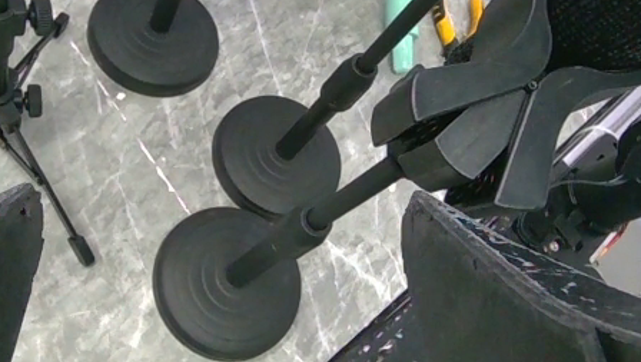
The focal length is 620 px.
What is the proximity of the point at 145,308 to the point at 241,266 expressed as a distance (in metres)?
0.074

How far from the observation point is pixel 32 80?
44.0cm

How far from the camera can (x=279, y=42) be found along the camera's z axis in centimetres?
56.2

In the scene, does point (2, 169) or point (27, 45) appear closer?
point (2, 169)

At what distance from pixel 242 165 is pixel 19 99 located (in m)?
0.175

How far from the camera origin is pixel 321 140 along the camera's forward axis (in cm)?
52.4

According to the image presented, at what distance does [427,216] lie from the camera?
13.4cm

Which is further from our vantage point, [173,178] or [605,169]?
[605,169]

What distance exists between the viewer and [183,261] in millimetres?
433

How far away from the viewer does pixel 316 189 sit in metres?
0.505

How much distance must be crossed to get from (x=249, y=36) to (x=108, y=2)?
0.425 ft

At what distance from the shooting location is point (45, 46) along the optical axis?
446mm

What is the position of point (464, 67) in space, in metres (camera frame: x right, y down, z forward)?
(0.040, -0.032, 0.176)

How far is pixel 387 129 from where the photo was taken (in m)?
0.195

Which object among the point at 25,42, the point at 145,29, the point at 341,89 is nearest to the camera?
the point at 341,89

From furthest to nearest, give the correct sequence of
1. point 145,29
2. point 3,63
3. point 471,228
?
point 145,29
point 3,63
point 471,228

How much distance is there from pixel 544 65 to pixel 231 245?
311 mm

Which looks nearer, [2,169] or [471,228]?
[471,228]

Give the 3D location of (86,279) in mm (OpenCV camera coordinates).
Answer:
(-159, 67, 409)

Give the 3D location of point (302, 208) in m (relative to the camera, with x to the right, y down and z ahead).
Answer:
(-0.010, 0.014, 0.334)

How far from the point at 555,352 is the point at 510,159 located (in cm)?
10.3

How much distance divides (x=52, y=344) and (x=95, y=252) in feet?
0.215

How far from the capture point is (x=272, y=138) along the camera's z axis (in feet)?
1.648
